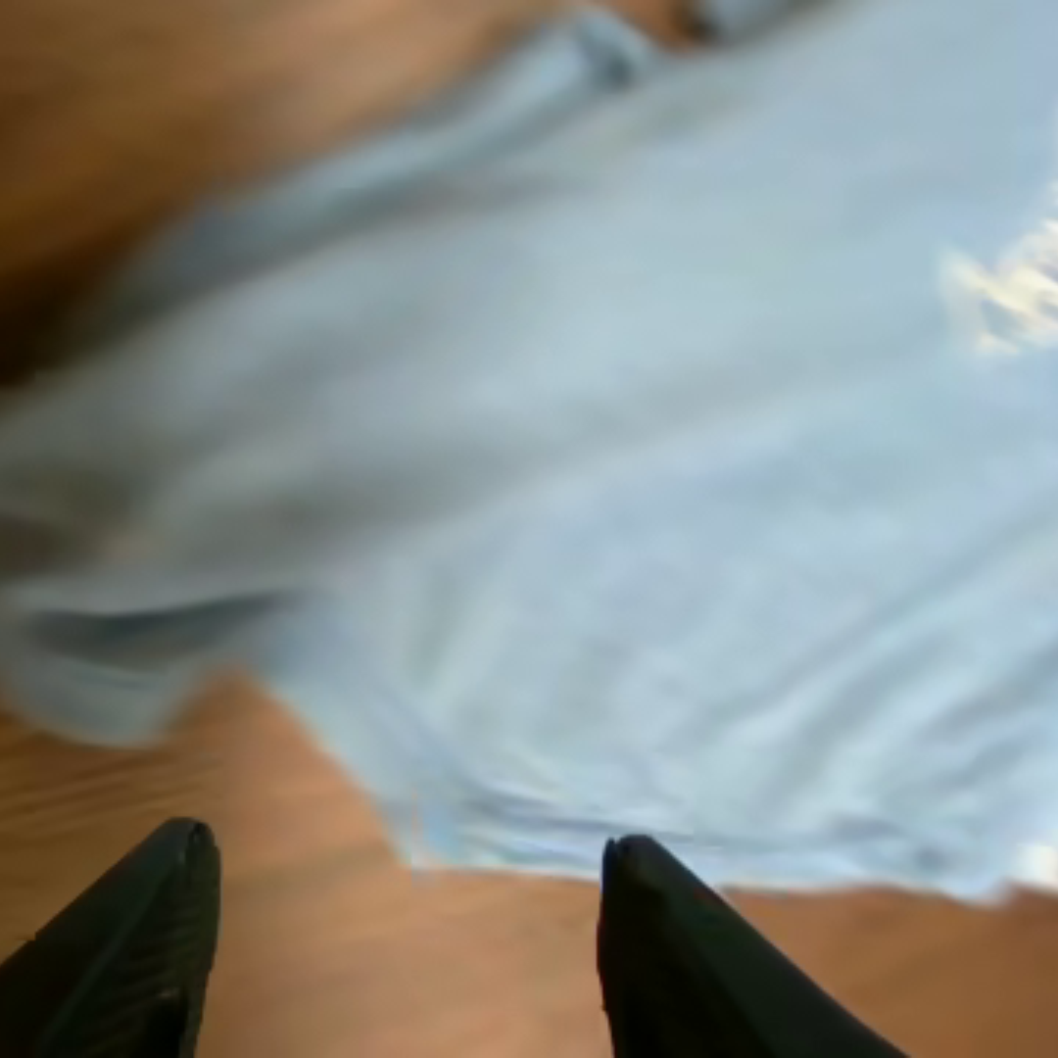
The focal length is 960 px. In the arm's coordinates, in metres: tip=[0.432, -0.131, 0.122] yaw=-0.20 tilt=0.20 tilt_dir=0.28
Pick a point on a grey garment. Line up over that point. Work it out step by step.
Grey garment: pixel (721, 445)
Where the gripper would land: (311, 479)
Gap right in the image ~ 0.098 m
Gap up in the image ~ 0.005 m
Image right, in the arm's axes = (cos(yaw), sin(yaw)) = (cos(-0.20), sin(-0.20)) = (0.980, -0.199)
Image up, in the arm's axes = (-sin(yaw), cos(yaw)) = (0.199, 0.980)
Move = gap right * image right + gap up * image up = 0.098 * (0.980, -0.199) + 0.005 * (0.199, 0.980) = (0.097, -0.015) m
Goal = tip + move = (0.432, -0.131) + (0.097, -0.015) = (0.529, -0.146) m
Length of the move = sqrt(0.097**2 + (-0.015)**2) = 0.098 m
Lined up to begin with (within 0.02 m)? 0.098 >= 0.02, so no
